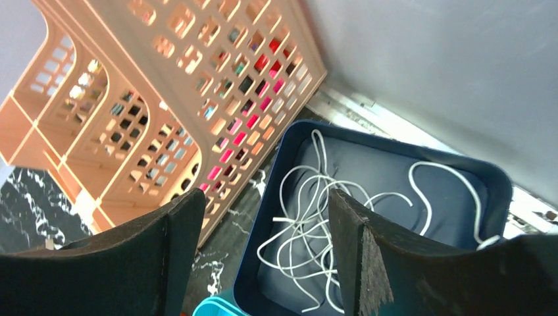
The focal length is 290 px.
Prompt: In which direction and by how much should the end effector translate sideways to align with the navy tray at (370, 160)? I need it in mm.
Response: 101 mm to the right

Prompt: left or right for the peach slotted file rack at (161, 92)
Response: Left

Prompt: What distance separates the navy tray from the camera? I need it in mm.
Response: 288 mm

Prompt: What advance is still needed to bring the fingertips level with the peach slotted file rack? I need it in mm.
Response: 60 mm

